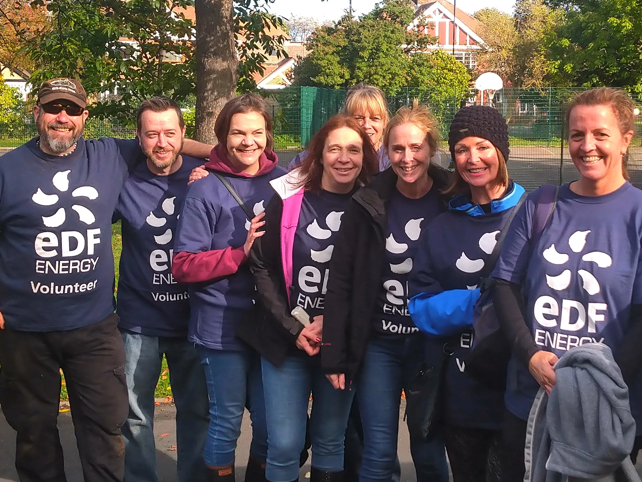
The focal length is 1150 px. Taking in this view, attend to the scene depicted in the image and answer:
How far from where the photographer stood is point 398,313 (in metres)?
4.38

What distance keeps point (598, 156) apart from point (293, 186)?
1.49 metres

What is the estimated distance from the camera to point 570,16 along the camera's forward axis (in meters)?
47.0

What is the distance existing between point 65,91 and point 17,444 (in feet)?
4.89

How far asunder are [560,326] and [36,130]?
2877 millimetres

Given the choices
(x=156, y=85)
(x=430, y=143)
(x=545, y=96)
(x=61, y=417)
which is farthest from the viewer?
(x=545, y=96)

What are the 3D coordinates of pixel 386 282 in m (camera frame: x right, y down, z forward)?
(0.25, 0.16, 4.42)

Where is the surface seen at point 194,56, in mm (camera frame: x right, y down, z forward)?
(-1756, -2564, 15944)

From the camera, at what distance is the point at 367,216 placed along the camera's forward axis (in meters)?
4.38

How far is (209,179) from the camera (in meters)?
4.82

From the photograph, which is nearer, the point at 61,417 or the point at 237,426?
the point at 237,426

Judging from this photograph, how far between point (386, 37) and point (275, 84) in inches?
530

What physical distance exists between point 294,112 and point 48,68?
14157 mm

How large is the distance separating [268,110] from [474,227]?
1.37 meters

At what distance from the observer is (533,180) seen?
2453 centimetres

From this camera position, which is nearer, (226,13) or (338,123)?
(338,123)

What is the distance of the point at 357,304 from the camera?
14.4 feet

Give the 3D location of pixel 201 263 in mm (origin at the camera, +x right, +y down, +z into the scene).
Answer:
(-476, 87, 4658)

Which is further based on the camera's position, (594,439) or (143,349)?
(143,349)

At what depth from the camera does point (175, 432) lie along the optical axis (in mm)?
6597

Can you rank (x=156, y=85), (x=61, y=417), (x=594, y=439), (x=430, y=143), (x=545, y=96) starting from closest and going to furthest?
(x=594, y=439)
(x=430, y=143)
(x=61, y=417)
(x=156, y=85)
(x=545, y=96)

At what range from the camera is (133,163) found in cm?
513

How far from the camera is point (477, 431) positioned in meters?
3.99
